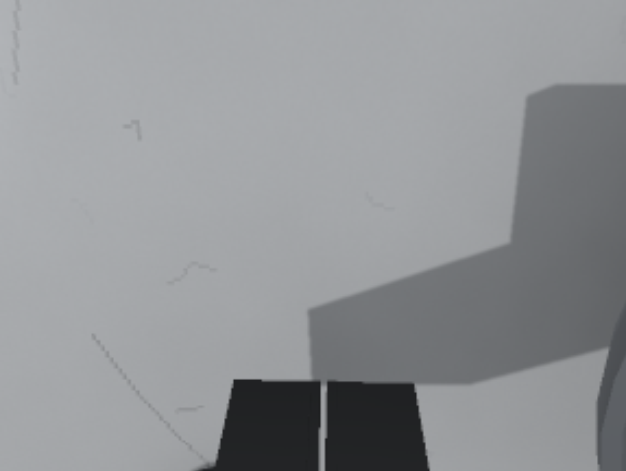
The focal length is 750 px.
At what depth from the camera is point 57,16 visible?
0.108 m

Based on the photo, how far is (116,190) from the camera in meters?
0.119

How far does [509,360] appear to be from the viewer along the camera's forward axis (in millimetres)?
134

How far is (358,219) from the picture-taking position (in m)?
0.122

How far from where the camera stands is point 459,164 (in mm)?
118
